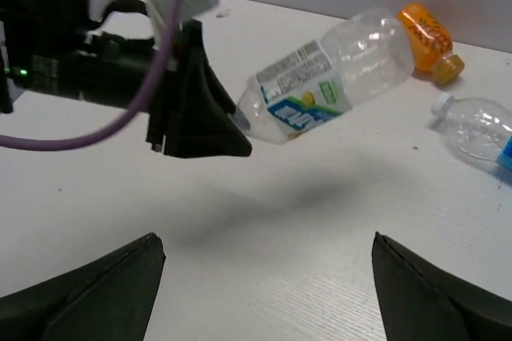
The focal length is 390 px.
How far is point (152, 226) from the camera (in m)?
0.534
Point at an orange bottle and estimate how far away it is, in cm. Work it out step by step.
Position in the image: (432, 45)
Edges: (409, 4), (448, 81)
Span in the image = sqrt((448 - 409)**2 + (81 - 4)**2) = 86 px
Physical span ~ 12.3 cm
Distance = focal length * physical span / span in the image = 390 * 12.3 / 86 = 55.8 cm
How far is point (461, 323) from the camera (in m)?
0.074
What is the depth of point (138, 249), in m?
0.126
